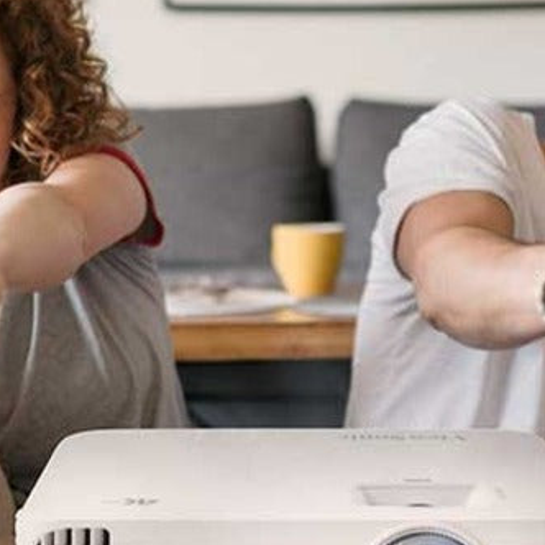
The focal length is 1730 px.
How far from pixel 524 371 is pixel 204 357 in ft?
0.76

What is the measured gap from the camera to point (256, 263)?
52.0 inches

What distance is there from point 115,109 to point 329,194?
0.40 meters

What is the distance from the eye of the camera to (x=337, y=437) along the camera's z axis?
88 centimetres

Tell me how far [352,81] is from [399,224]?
280mm

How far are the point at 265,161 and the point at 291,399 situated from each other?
309 mm

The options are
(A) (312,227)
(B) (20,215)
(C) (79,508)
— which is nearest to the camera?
(C) (79,508)

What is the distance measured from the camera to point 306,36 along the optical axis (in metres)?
1.39

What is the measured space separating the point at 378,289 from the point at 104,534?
42cm

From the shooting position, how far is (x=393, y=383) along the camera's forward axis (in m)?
1.10

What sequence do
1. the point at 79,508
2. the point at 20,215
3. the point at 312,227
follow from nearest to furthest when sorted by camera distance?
1. the point at 79,508
2. the point at 20,215
3. the point at 312,227

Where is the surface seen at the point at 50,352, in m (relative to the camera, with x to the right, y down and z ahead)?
(-0.13, 0.05, 1.00)

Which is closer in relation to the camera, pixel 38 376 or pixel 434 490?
pixel 434 490

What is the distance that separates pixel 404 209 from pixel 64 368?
0.24 m

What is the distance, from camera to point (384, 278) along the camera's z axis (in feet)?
3.65

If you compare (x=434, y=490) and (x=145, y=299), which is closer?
(x=434, y=490)

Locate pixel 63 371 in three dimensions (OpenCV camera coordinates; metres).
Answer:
(-0.12, 0.06, 1.00)

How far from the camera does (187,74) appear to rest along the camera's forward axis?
128cm

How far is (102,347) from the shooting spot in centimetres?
103

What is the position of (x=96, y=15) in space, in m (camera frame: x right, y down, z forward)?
(-0.12, -0.18, 1.19)

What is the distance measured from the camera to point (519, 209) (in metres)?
1.03

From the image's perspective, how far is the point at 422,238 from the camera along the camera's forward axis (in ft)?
3.43

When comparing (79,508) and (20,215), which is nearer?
(79,508)
